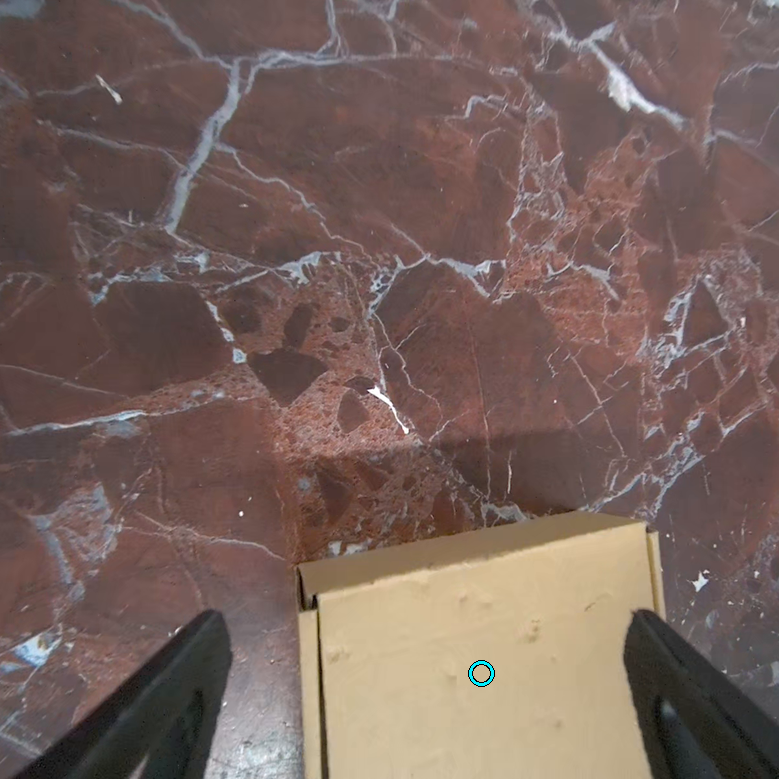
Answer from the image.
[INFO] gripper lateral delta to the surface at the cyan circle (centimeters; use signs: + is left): -2
